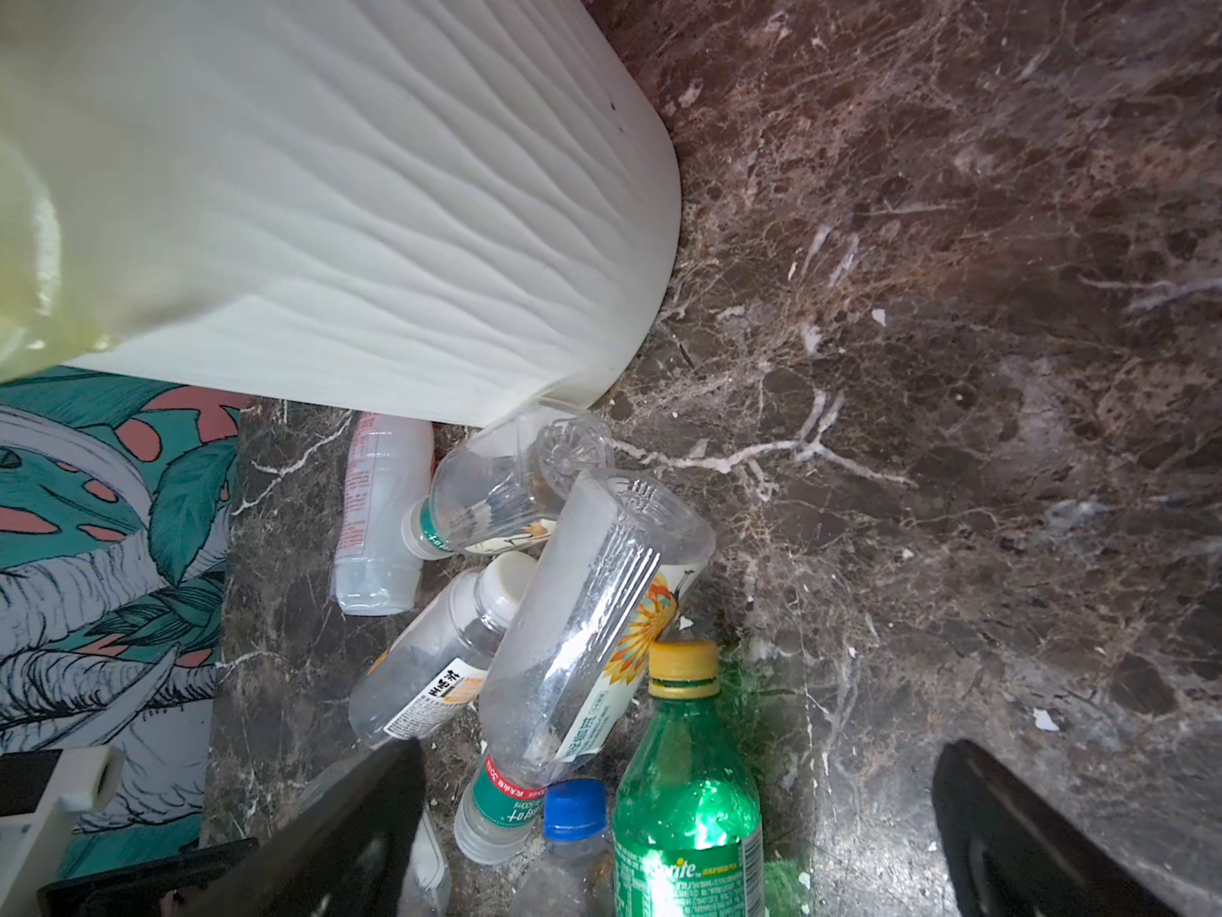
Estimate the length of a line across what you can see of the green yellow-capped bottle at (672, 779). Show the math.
True span ≈ 5.5 cm
Endpoints: (621, 781), (754, 778)
Apparent span = sqrt((754 - 621)^2 + (781 - 778)^2) = 133 px
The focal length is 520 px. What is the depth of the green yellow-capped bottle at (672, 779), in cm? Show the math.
Distance from the camera = focal length * true span / apparent span = 520 * 5.5 / 133 = 21.5 cm
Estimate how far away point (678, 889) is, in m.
0.19
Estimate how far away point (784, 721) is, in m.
0.23
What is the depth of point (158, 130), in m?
0.12
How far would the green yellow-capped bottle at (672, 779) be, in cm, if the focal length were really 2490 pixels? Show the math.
Distance from the camera = focal length * true span / apparent span = 2490 * 5.5 / 133 = 103.0 cm
